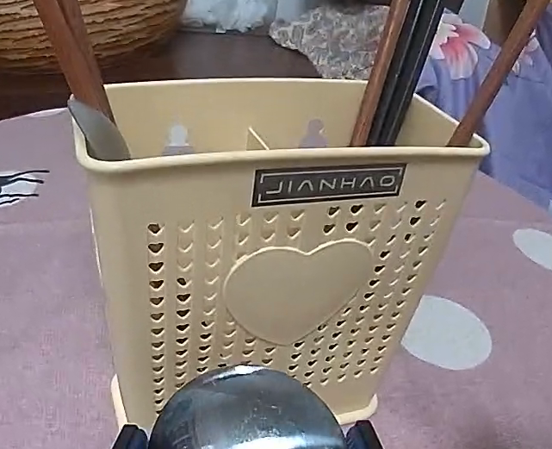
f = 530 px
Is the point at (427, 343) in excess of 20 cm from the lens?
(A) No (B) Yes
(B)
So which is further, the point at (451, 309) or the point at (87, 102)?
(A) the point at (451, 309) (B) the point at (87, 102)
(A)
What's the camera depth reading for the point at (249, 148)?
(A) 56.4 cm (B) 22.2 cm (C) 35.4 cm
(B)
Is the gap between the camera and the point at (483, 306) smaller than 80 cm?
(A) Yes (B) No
(A)
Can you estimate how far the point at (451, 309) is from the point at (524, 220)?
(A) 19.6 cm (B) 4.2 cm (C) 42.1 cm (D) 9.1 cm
(A)
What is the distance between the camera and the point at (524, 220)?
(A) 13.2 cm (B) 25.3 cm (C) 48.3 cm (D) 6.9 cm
(C)
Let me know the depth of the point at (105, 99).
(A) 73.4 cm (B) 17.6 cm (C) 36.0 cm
(B)
